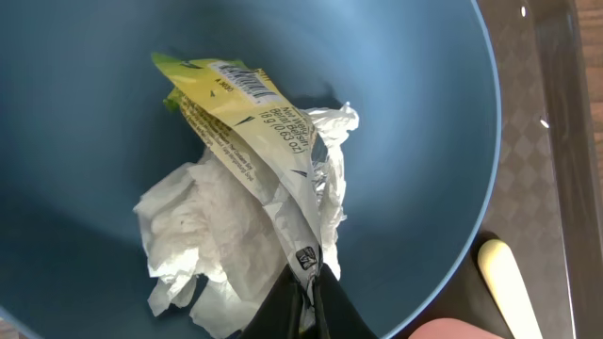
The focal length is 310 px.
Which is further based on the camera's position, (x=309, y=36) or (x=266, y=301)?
(x=309, y=36)

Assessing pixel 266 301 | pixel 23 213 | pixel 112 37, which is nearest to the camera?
pixel 266 301

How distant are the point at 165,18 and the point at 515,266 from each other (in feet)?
0.767

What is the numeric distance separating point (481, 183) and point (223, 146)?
103 mm

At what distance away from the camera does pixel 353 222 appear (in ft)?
0.512

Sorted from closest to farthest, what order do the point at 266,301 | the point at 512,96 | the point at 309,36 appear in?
1. the point at 266,301
2. the point at 309,36
3. the point at 512,96

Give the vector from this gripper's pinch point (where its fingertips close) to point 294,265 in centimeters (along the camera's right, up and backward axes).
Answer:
(-0.2, 0.9, 1.4)

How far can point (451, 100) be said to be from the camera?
139 mm

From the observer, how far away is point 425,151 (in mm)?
147

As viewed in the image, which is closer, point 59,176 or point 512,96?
point 59,176

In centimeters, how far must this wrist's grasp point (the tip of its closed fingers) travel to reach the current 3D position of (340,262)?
5.4

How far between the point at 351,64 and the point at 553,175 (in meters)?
0.151

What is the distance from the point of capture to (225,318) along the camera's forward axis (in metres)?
0.114

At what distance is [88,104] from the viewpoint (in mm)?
132

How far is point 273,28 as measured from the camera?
0.155 metres

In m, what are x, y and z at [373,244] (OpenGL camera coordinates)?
(0.033, -0.035, -0.145)

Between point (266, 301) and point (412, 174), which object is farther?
point (412, 174)

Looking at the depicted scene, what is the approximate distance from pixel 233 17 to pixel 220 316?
136 millimetres

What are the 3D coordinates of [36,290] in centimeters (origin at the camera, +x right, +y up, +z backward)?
(-8.5, -3.8, -9.6)

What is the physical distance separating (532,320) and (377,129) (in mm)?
151

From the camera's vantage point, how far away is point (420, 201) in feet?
0.466

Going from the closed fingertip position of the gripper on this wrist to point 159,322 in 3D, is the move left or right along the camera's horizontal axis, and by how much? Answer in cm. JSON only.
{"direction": "left", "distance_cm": 5.2}

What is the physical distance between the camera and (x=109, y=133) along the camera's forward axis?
0.136m

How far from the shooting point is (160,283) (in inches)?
4.62

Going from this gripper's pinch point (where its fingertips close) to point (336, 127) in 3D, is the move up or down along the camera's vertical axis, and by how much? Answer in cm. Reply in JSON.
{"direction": "up", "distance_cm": 5.4}

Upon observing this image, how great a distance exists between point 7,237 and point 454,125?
17.5 cm

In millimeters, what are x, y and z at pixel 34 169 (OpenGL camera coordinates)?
(-103, 0, -116)
